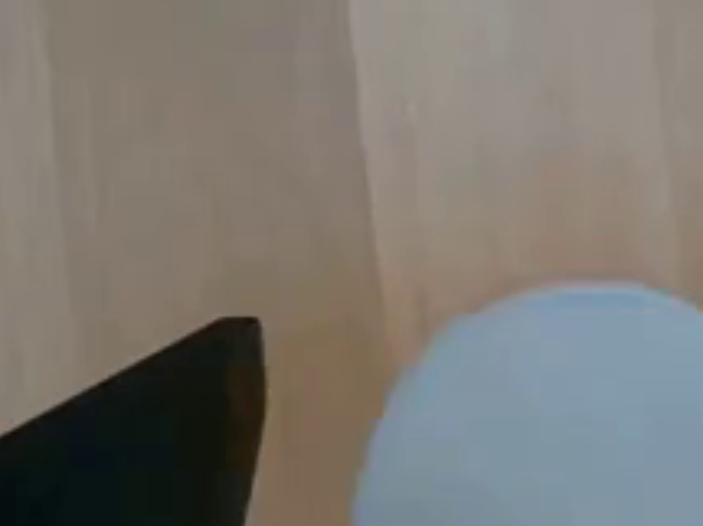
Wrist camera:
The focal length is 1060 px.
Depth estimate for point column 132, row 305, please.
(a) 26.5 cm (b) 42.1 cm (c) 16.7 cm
(c) 16.7 cm
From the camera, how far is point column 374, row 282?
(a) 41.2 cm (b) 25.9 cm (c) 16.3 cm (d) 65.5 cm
(c) 16.3 cm
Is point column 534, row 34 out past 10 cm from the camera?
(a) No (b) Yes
(b) Yes
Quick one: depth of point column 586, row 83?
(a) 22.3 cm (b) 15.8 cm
(b) 15.8 cm
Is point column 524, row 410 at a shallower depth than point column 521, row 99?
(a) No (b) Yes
(b) Yes
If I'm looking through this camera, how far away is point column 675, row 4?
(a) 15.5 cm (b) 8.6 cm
(a) 15.5 cm
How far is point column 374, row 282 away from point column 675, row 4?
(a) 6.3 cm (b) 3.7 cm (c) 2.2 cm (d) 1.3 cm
(a) 6.3 cm
